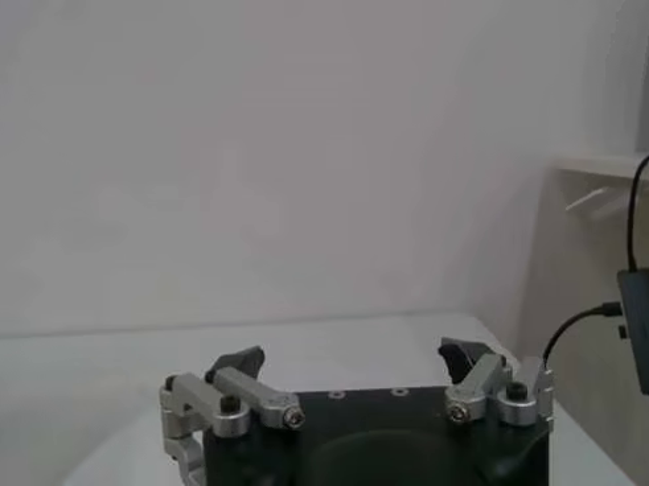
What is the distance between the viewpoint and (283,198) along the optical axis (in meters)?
0.572

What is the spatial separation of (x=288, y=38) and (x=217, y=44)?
0.084 meters

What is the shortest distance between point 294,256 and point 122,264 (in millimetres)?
232

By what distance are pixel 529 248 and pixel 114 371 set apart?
0.558 meters

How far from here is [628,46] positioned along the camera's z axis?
1.764 ft

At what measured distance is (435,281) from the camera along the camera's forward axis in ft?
2.014

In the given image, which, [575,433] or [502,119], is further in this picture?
[502,119]

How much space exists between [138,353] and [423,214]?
41.1 cm

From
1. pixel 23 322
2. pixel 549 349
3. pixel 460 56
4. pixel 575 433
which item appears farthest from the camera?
pixel 23 322

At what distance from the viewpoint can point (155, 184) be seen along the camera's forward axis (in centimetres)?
56.1

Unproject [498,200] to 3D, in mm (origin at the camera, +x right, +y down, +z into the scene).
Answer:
(236, -58, 584)

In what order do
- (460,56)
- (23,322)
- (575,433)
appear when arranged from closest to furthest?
(575,433), (460,56), (23,322)

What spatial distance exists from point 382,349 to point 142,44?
45.9 centimetres

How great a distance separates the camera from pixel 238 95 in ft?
1.748

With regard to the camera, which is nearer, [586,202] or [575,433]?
[575,433]

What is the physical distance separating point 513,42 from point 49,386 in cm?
67.2

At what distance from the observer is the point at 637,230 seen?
51.0 centimetres

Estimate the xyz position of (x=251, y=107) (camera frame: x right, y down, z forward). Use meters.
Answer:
(-0.089, -0.166, 0.538)

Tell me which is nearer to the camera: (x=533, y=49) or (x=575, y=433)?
(x=575, y=433)

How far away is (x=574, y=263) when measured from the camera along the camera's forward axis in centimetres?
60.3

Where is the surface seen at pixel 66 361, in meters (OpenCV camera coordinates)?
(-0.316, 0.145, 0.532)

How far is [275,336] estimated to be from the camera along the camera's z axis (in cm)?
57.5

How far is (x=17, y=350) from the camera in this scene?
1.855ft
